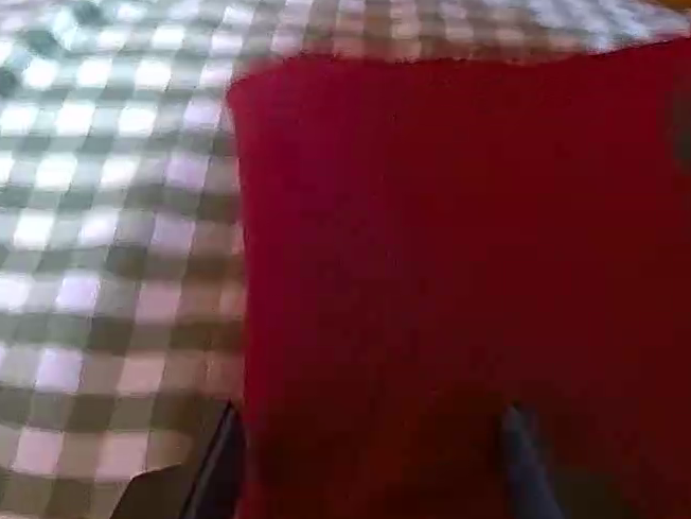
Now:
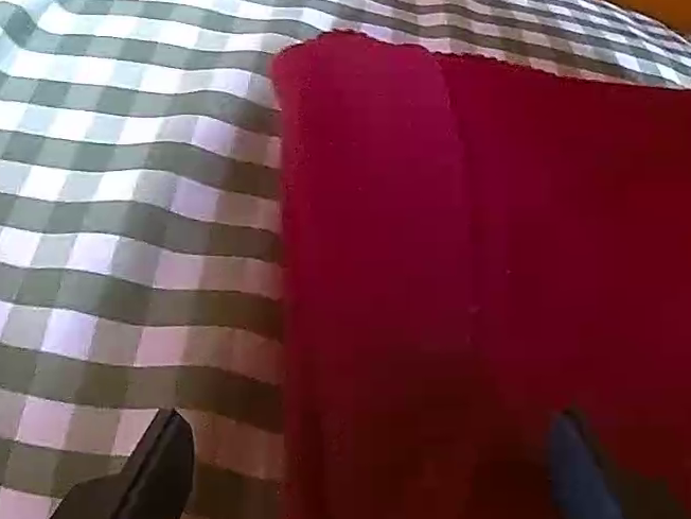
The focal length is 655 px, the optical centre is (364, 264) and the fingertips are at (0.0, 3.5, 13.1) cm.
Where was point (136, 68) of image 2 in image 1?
[113, 112]
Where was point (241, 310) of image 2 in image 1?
[215, 333]
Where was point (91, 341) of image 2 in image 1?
[79, 374]
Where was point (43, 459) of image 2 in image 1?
[38, 485]
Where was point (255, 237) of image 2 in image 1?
[230, 262]
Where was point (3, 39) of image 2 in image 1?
out of view
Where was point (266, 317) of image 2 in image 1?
[237, 338]
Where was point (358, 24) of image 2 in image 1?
[329, 43]
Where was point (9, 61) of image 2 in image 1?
out of view
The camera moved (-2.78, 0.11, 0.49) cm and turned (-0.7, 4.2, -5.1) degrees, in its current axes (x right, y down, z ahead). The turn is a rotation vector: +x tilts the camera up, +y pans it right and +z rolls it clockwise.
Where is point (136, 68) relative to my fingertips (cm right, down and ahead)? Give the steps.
Match in image 1: (113, 112)
Lens distortion: large, but it mostly cancels out here
Corrected for the turn = (113, 112) rotated by (0.7, -4.2, 5.1) degrees = (71, 74)
Shift in x = 71 - 136 = -65 px
Pixels from centre = 71 - 364 = -293 px
Depth = (focal length * move right - pixels from centre * move ahead) / shift = (655 * (-2.78) - (-293) * 0.49) / (-65) = (-1820.9 - (-143.57)) / (-65) = -1677.33 / (-65) = 25.8 cm
Right of the camera ~ -9.7 cm
Down from the camera ~ -8.3 cm
From the fingertips = (right, down, depth) - fingertips = (-9.7, -8.3, 25.8) - (0.0, 3.5, 13.1) = (-9.7, -11.8, 12.7) cm
If I closed now, would that point be between the fingertips? no
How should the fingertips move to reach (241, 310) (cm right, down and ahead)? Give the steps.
Match in image 1: (215, 333)
Lens distortion: small
Corrected for the turn = (215, 333) rotated by (0.7, -4.2, 5.1) degrees = (158, 310)
Shift in x = 158 - 241 = -83 px
Pixels from centre = 158 - 364 = -206 px
Depth = (focal length * move right - pixels from centre * move ahead) / shift = (655 * (-2.78) - (-206) * 0.49) / (-83) = (-1820.9 - (-100.94)) / (-83) = -1719.96 / (-83) = 20.7 cm
Right of the camera = (x - centre x) * depth / focal length = (241 - 364) * 20.7 / 655 = -3.9 cm
Down from the camera = (y - centre y) * depth / focal length = (310 - 264) * 20.7 / 655 = 1.5 cm
From the fingertips = (right, down, depth) - fingertips = (-3.9, 1.5, 20.7) - (0.0, 3.5, 13.1) = (-3.9, -2.0, 7.6) cm
If I closed now, would that point be between the fingertips? no
